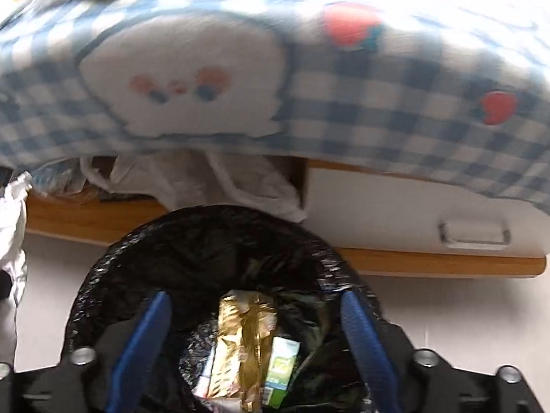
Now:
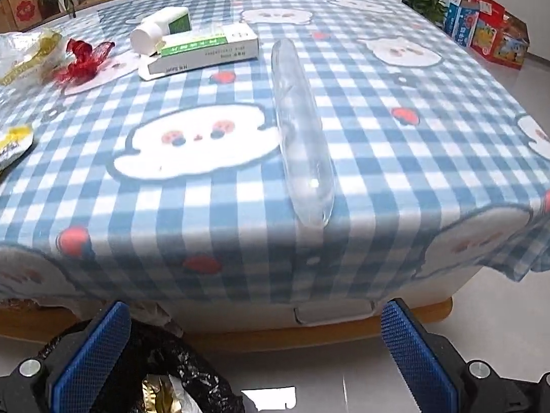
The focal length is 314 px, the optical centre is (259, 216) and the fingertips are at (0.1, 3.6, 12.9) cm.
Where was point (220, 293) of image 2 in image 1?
[465, 160]
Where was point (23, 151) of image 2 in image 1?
out of view
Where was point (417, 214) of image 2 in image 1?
out of view
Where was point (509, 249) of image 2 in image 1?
out of view
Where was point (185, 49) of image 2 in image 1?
out of view
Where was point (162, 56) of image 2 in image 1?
out of view
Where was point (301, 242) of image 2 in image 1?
out of view
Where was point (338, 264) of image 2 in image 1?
out of view
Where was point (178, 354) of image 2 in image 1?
[323, 258]
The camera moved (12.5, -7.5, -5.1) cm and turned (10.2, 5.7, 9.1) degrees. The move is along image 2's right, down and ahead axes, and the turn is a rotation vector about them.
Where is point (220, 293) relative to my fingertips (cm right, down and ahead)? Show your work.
In image 1: (465, 160)
Lens distortion: too large to triangulate
Depth ≈ 21.3 cm
Right of the camera ≈ -2.7 cm
Down from the camera ≈ 5.4 cm
Offset = (right, down, depth) - fingertips = (-2.7, 5.4, 21.3) - (0.1, 3.6, 12.9) = (-2.8, 1.8, 8.4) cm
Is that point where the fingertips would close? no
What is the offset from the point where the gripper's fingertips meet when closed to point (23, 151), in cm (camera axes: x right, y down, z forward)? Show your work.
In image 1: out of view, so can't triangulate
Depth ≈ 20.8 cm
Right of the camera ≈ -20.2 cm
Down from the camera ≈ -5.6 cm
Offset = (right, down, depth) - fingertips = (-20.2, -5.6, 20.8) - (0.1, 3.6, 12.9) = (-20.3, -9.2, 7.9) cm
Is that point where the fingertips would close? no
